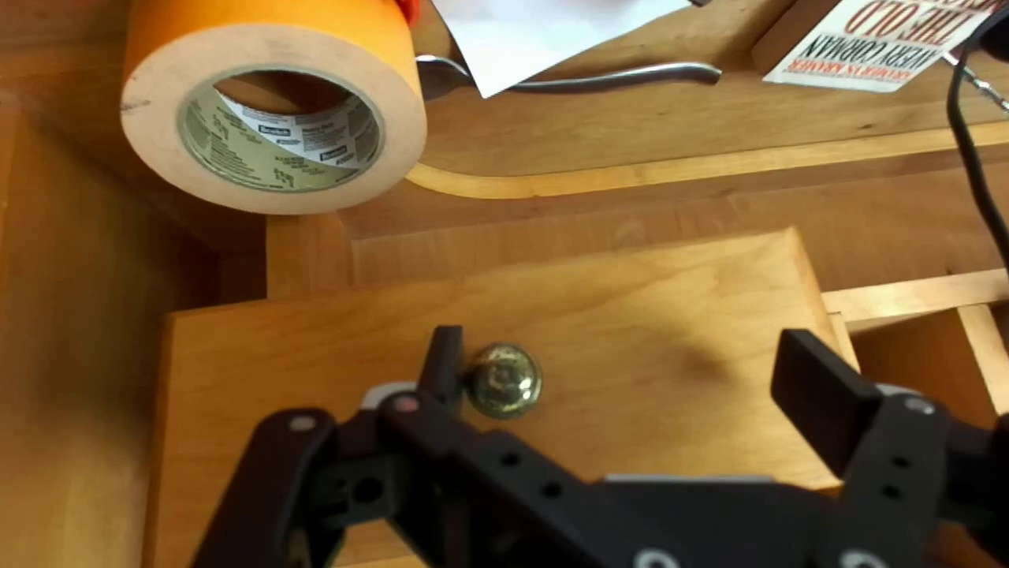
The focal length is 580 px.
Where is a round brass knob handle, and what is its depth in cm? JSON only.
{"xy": [504, 381], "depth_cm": 16.8}
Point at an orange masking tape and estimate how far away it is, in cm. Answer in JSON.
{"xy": [268, 42], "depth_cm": 19.9}
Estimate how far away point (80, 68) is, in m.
0.25
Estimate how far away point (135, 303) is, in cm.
33.1
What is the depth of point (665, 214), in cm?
47.2
